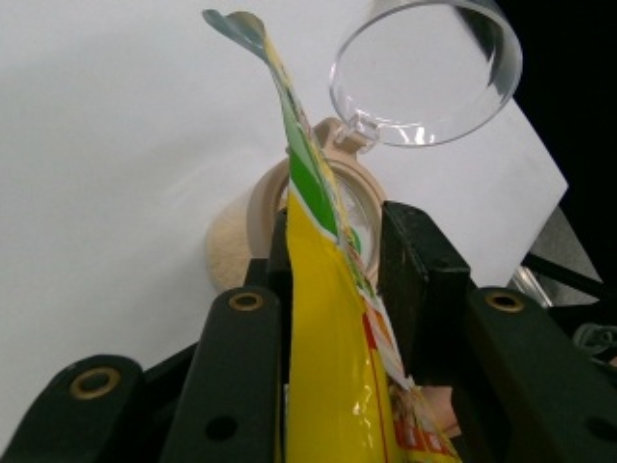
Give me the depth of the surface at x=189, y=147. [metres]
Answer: ~0.277 m
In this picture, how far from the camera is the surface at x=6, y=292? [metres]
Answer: ~0.212 m
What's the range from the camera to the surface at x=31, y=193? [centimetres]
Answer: ~22.7 cm
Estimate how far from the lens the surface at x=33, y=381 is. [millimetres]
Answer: ~210 mm
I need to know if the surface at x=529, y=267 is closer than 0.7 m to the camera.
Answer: nope
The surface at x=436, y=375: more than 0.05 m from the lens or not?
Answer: yep
